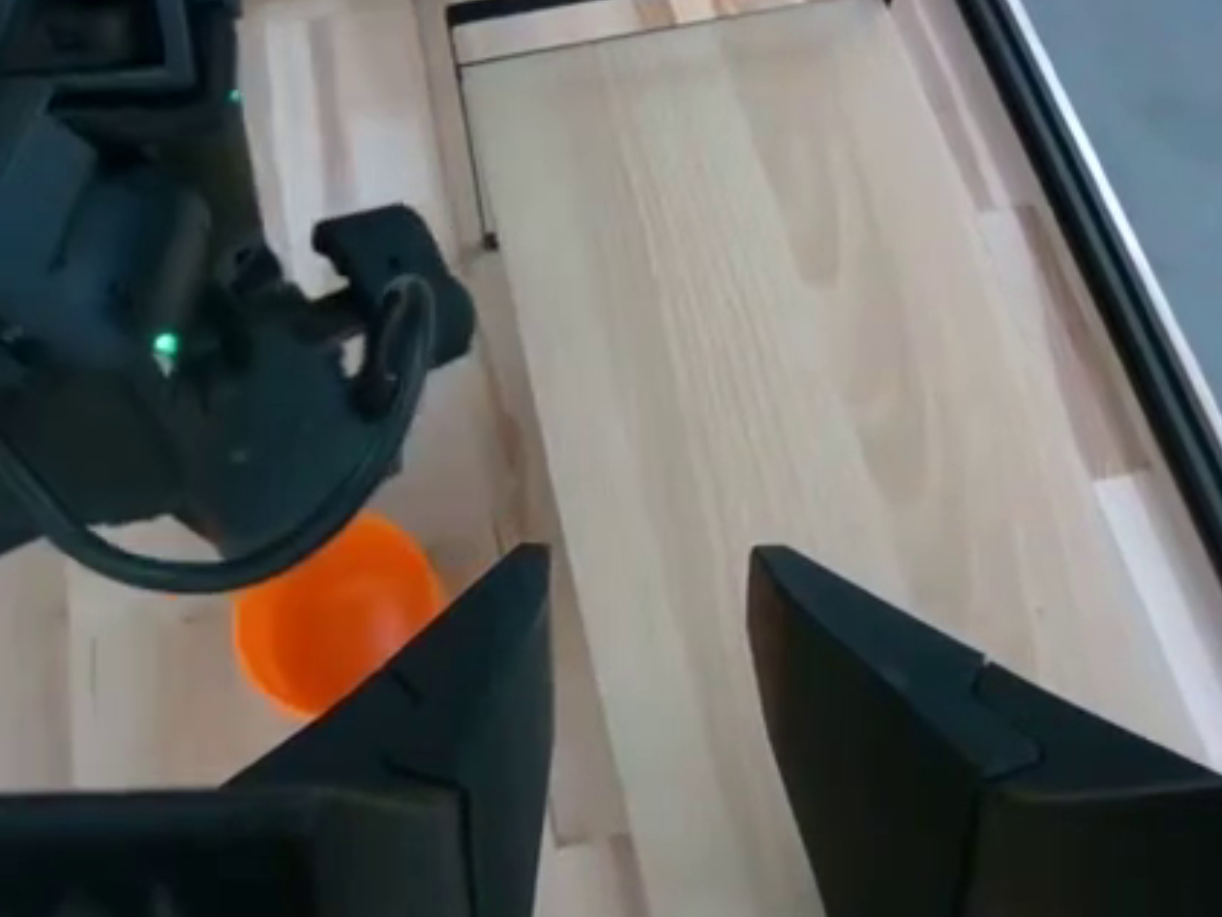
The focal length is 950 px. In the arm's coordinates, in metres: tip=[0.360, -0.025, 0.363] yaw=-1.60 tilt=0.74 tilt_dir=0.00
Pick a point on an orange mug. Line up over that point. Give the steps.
Orange mug: pixel (329, 619)
Where the gripper would land: (634, 730)
Error right in the picture ≈ -0.146 m
Error up in the picture ≈ 0.061 m
Picture right, in the arm's axes = (cos(yaw), sin(yaw)) = (cos(-1.60), sin(-1.60)) = (-0.029, -1.000)
Picture up, in the arm's axes = (-sin(yaw), cos(yaw)) = (1.000, -0.029)
Move = error right * picture right + error up * picture up = -0.146 * (-0.029, -1.000) + 0.061 * (1.000, -0.029) = (0.065, 0.144) m
Goal = tip + move = (0.360, -0.025) + (0.065, 0.144) = (0.425, 0.119) m
Length of the move = sqrt(0.065^2 + 0.144^2) = 0.158 m
Lined up to begin with (within 0.02 m)? 0.158 >= 0.02, so no
